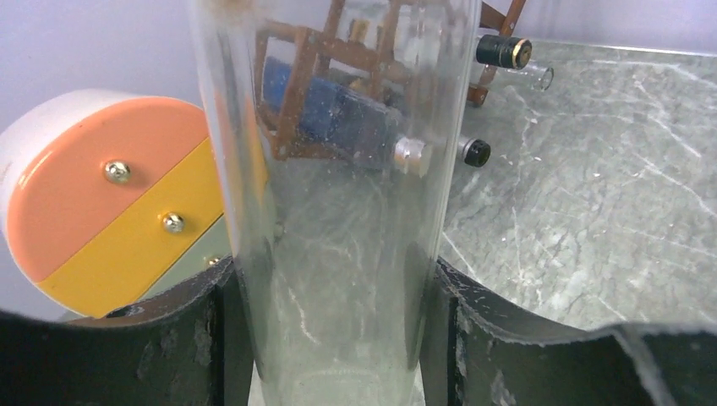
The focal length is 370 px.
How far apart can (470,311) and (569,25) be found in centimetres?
72.5

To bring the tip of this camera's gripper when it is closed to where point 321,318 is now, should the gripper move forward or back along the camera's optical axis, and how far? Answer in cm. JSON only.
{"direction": "back", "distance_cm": 3.6}

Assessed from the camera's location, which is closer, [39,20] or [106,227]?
[106,227]

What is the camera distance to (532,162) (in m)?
0.451

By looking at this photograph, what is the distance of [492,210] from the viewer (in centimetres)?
42.4

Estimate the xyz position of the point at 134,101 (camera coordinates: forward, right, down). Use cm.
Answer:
(33.3, -20.6, -9.6)

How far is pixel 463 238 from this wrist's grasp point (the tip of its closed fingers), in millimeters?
292

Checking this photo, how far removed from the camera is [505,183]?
0.444 m

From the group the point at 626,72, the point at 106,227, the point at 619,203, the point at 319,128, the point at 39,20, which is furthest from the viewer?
the point at 626,72

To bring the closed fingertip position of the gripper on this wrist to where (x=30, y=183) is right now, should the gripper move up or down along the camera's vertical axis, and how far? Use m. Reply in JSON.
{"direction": "up", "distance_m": 0.035}

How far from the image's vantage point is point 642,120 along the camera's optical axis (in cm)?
44.0

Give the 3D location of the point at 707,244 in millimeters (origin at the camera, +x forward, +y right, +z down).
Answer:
(326, 316, 35)

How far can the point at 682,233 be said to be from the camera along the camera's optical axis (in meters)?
0.338

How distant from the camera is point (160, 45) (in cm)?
50.6

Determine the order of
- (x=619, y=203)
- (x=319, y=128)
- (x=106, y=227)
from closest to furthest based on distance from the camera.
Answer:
(x=319, y=128) → (x=106, y=227) → (x=619, y=203)

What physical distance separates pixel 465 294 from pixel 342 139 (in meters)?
0.050

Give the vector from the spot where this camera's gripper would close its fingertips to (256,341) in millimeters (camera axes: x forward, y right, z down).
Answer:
(-28, -28, 28)

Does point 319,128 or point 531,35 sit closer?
point 319,128

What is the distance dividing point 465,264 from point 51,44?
0.547 meters

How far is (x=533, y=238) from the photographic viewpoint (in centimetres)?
38.4

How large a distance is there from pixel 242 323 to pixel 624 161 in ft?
1.502

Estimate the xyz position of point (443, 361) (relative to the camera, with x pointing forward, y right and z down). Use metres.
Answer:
(0.099, 0.023, 0.043)

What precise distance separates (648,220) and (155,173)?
19.20 inches

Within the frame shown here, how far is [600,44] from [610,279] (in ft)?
1.545

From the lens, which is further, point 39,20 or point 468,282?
point 39,20

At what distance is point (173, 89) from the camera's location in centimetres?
53.8

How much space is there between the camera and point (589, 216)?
1.244 ft
